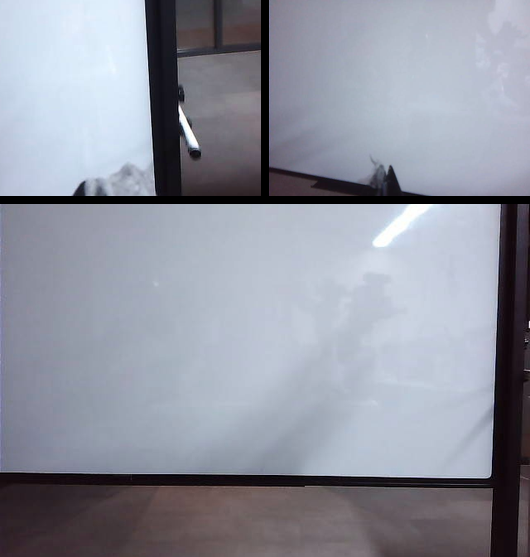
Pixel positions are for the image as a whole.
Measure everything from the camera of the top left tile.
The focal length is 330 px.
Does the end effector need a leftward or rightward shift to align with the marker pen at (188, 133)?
right
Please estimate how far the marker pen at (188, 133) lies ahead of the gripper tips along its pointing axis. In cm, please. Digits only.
27.5
